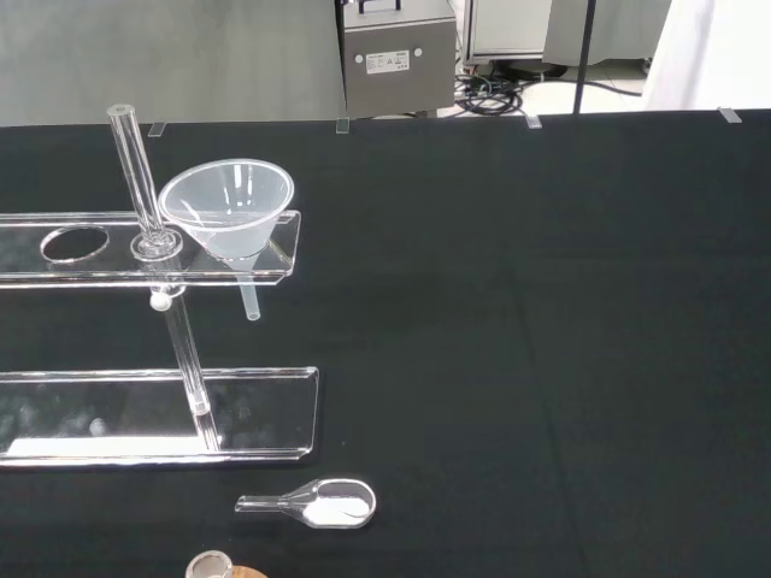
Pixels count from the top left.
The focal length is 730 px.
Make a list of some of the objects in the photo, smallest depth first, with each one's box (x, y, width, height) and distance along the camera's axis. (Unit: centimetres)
translucent plastic funnel: [159, 159, 135, 101]; 52.8 cm
clear plastic scoop: [235, 478, 141, 51]; 56.5 cm
clear acrylic funnel stand: [0, 105, 318, 362]; 64.2 cm
gray metal box: [343, 0, 114, 118]; 175.7 cm

